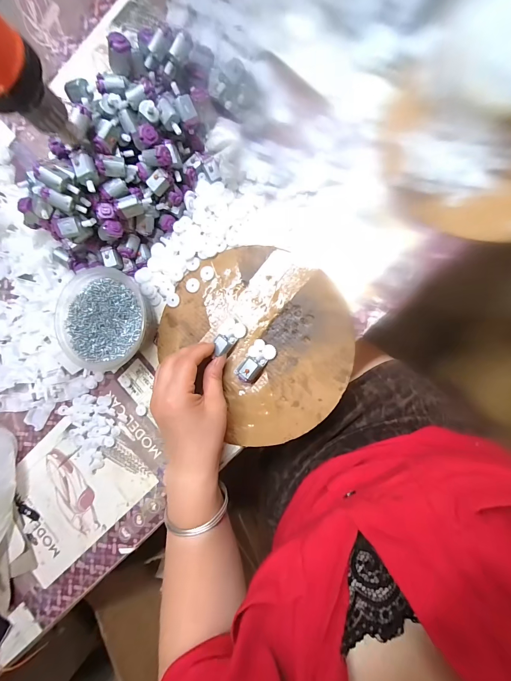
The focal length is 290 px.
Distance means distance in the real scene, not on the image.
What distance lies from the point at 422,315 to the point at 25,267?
1013 millimetres

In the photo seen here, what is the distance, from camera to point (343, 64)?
0.333 metres

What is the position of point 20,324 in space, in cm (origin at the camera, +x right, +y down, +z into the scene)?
(-29.8, -2.0, 37.4)

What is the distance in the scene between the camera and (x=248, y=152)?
335mm

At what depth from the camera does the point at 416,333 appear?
969mm

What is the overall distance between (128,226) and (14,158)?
226 mm

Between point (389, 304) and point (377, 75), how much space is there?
0.829 feet

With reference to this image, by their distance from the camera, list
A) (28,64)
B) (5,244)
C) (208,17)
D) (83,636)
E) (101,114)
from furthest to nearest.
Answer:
(83,636) > (5,244) > (208,17) > (101,114) > (28,64)

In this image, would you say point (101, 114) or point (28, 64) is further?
point (101, 114)

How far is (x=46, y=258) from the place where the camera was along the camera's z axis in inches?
14.13

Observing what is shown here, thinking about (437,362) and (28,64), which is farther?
(437,362)

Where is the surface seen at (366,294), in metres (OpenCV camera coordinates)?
(0.120, -0.050, 0.318)

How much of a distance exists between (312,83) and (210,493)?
46.3 cm

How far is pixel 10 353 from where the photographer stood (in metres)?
0.364

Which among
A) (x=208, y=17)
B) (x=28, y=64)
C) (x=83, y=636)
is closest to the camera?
(x=28, y=64)

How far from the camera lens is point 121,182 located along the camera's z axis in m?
0.308

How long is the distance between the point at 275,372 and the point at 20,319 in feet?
1.098

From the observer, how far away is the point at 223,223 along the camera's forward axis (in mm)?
349

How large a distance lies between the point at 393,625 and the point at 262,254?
1.069 ft

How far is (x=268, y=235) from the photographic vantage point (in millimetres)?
341

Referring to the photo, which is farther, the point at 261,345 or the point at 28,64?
the point at 261,345

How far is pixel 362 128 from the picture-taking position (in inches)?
12.71

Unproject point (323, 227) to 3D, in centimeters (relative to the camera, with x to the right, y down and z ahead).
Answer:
(7.6, -12.7, 33.2)
